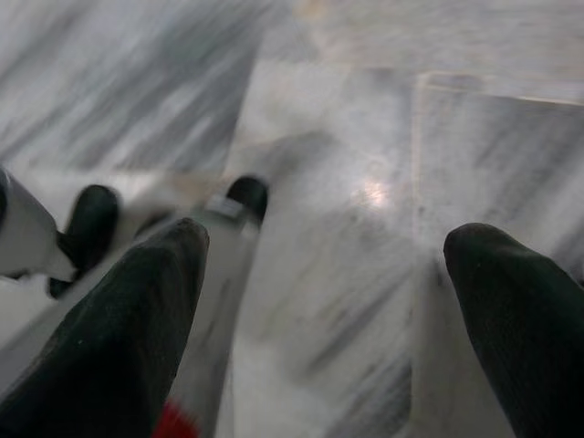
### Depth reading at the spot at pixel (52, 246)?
45.2cm

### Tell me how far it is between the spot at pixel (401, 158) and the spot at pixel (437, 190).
8.6cm

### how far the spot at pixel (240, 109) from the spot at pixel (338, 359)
46.5cm

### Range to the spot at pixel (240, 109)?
61.8cm

